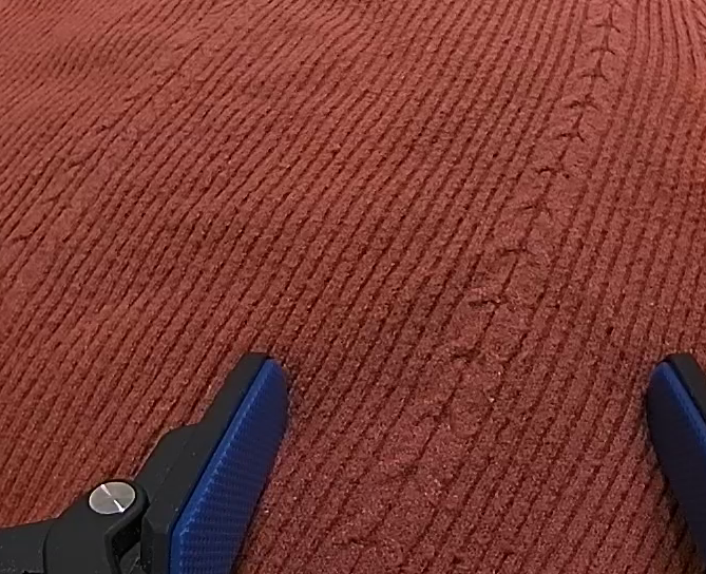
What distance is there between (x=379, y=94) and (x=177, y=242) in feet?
0.206

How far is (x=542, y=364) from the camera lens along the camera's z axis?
11.4 cm

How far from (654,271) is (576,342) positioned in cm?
2.4

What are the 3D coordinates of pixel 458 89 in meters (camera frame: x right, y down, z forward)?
(0.026, -0.049, 0.155)

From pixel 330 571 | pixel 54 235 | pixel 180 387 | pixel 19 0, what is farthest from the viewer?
pixel 19 0

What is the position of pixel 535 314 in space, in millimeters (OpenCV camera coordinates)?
(34, 6, 119)

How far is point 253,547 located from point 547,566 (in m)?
0.048

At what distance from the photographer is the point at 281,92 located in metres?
0.162

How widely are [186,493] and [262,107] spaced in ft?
0.344

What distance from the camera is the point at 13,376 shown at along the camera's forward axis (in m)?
0.126

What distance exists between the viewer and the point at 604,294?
11.9cm

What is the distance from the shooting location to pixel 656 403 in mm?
102

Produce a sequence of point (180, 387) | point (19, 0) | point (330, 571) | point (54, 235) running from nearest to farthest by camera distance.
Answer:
1. point (330, 571)
2. point (180, 387)
3. point (54, 235)
4. point (19, 0)

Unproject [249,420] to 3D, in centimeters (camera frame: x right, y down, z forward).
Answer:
(-1.7, 2.2, 10.3)

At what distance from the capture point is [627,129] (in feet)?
0.463

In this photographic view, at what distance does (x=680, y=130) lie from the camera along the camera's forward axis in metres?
0.136

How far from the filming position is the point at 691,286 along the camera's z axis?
117mm

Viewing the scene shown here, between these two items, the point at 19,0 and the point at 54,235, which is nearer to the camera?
the point at 54,235

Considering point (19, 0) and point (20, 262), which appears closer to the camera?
point (20, 262)

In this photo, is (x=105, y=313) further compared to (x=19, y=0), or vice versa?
(x=19, y=0)

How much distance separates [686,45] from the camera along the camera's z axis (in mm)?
152

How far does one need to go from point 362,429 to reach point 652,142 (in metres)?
0.092

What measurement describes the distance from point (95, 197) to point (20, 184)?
2.6 cm
